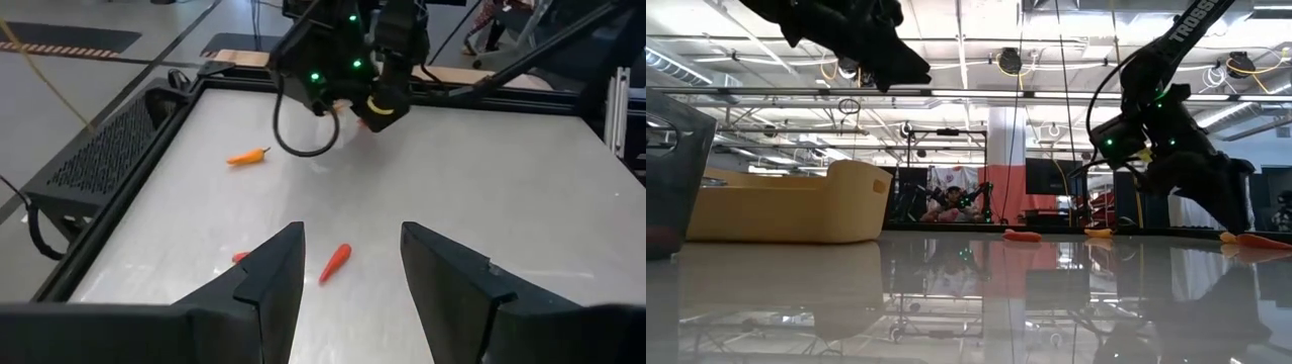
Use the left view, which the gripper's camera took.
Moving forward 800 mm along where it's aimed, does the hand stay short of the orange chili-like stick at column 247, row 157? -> no
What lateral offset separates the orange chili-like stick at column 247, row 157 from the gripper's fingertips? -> left 125 mm
